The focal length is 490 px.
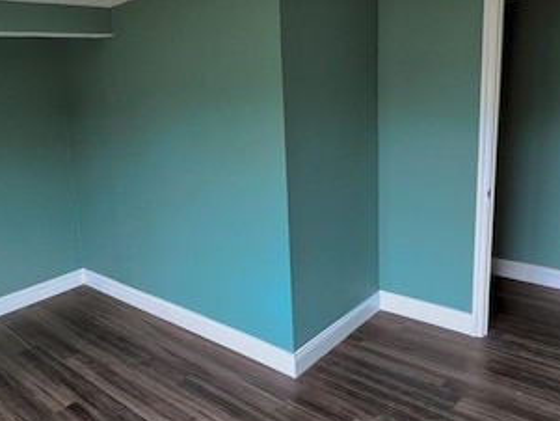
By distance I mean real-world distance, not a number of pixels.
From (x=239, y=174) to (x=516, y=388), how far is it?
72.7 inches

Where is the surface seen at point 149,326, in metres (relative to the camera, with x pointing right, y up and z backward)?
(-0.97, -0.83, -3.47)

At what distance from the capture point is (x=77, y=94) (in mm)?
3668

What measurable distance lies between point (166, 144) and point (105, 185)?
0.87 meters

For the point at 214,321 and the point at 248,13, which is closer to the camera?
the point at 248,13

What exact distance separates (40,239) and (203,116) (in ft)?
6.23

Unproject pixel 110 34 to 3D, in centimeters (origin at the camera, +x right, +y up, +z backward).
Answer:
(-123, 127, -327)

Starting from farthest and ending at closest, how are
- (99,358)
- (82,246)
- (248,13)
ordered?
(82,246)
(99,358)
(248,13)

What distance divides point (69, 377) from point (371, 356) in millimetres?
1825

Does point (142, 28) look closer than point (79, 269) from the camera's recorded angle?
Yes

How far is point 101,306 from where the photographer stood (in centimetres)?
377

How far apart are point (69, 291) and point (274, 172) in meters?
2.39

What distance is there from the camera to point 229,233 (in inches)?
118

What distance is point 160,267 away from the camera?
11.4ft

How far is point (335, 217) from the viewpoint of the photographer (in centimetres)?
311

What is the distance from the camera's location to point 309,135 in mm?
2769

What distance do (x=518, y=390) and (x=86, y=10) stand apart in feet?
11.3

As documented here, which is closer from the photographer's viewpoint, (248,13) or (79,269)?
(248,13)

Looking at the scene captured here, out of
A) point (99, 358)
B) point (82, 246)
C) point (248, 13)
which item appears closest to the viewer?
point (248, 13)

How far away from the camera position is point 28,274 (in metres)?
3.72

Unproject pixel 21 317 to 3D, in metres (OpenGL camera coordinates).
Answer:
(-2.01, -0.82, -3.54)

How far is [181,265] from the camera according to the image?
3.33m

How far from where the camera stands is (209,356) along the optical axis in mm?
3112
